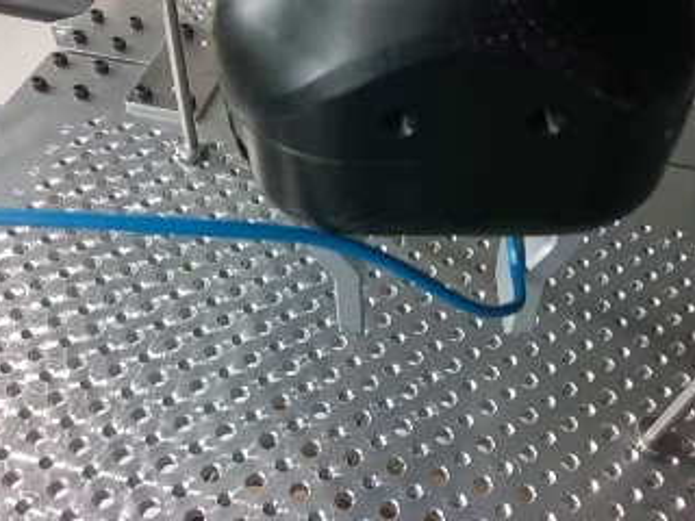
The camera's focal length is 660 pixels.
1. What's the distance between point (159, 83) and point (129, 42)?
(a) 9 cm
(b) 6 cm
(b) 6 cm
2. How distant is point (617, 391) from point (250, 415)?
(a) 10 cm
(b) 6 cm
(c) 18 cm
(c) 18 cm
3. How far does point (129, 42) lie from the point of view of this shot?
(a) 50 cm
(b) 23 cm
(a) 50 cm
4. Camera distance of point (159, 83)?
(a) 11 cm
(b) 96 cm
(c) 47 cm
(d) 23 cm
(c) 47 cm
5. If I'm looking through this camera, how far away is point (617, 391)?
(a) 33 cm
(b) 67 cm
(a) 33 cm
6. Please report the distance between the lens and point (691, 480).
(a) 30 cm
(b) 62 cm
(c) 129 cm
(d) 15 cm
(a) 30 cm
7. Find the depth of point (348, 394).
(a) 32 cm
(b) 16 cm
(a) 32 cm
